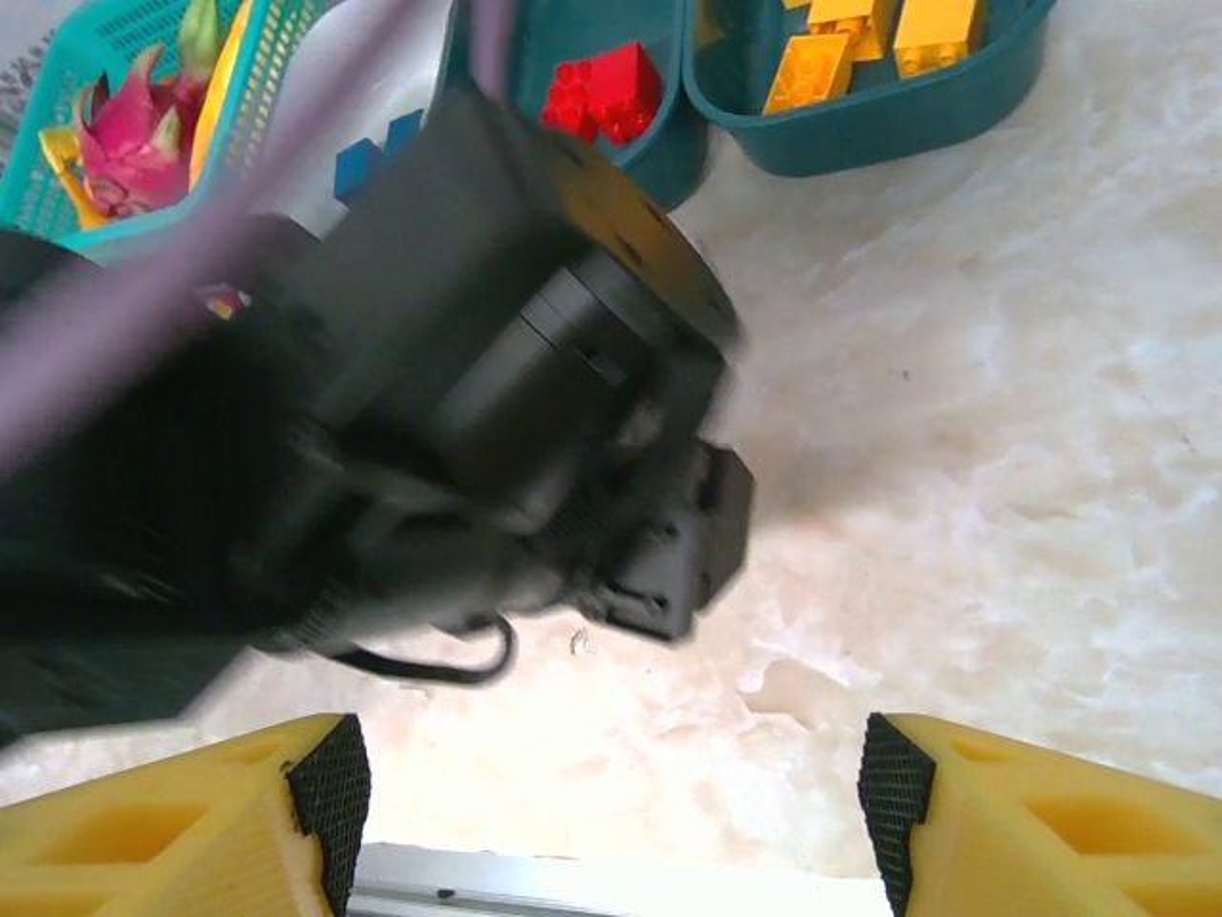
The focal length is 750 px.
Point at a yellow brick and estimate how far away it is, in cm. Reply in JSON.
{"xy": [940, 33], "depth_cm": 33.7}
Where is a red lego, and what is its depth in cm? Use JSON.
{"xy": [625, 81], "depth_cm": 42.4}
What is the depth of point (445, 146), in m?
0.118
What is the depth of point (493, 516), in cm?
14.3
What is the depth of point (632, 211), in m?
0.137
